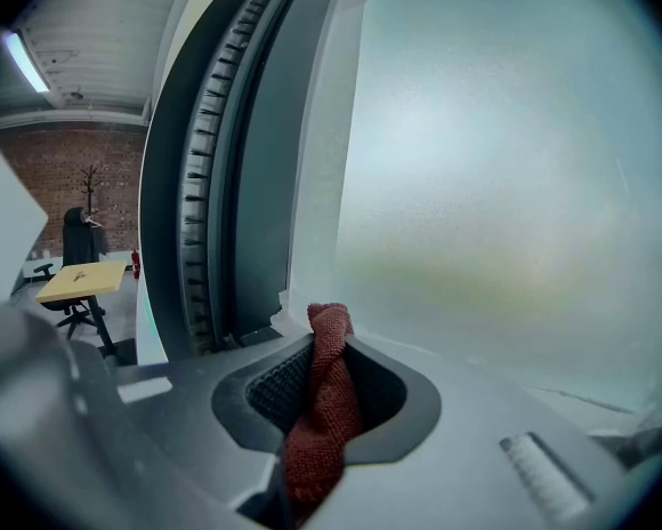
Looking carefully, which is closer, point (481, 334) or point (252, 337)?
point (481, 334)

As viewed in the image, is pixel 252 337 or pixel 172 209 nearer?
pixel 172 209

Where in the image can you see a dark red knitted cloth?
(323, 417)

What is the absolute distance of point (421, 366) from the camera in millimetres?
97

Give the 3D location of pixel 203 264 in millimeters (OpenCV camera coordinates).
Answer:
(-90, 1, 107)

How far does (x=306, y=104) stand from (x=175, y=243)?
150mm

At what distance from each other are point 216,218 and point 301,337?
9.5cm

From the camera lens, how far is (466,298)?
0.256 ft

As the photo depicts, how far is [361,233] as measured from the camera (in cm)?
11.1

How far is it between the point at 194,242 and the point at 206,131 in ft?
0.24

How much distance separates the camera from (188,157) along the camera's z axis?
78 mm

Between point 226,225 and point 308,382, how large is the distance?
0.11m

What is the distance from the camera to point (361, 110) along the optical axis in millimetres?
93

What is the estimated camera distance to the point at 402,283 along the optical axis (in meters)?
0.10

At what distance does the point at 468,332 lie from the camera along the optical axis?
7.8 cm

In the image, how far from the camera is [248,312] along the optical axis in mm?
135

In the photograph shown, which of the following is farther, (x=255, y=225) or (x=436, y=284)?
(x=255, y=225)

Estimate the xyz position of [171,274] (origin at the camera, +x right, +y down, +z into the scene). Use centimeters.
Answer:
(-10.9, 0.8, 9.4)
